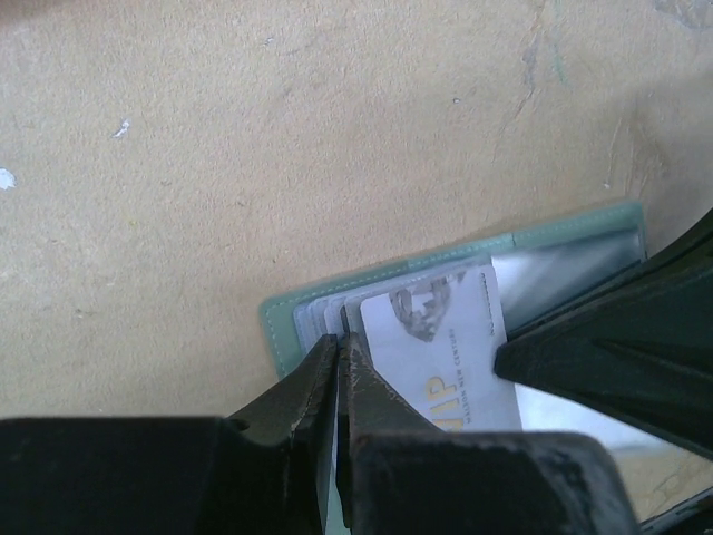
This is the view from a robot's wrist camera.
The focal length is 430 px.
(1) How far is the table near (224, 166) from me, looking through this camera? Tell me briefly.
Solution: 15 centimeters from the camera.
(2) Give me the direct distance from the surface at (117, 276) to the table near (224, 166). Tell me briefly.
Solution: I'd say 5 centimeters.
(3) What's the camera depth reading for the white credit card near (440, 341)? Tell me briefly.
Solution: The white credit card near (440, 341) sits about 16 centimeters away.
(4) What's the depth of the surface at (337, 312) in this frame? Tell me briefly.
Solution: It's 16 centimeters away.
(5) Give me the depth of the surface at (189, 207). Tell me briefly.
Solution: It's roughly 14 centimeters from the lens.
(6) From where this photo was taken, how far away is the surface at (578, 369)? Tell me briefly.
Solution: About 15 centimeters.
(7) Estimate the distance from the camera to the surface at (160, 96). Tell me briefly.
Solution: Roughly 14 centimeters from the viewpoint.
